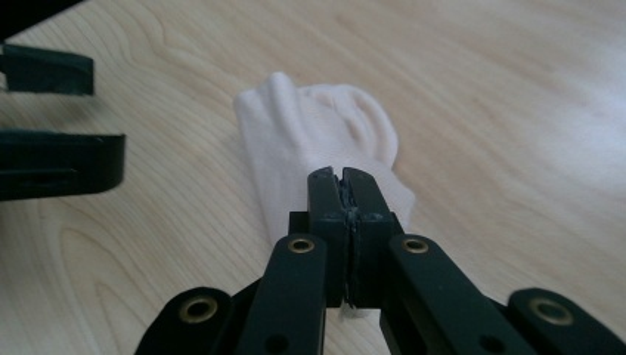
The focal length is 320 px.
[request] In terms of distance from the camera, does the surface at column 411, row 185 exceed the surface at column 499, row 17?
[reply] no
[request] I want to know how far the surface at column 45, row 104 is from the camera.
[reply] 208 mm
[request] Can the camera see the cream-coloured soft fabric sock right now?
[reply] yes
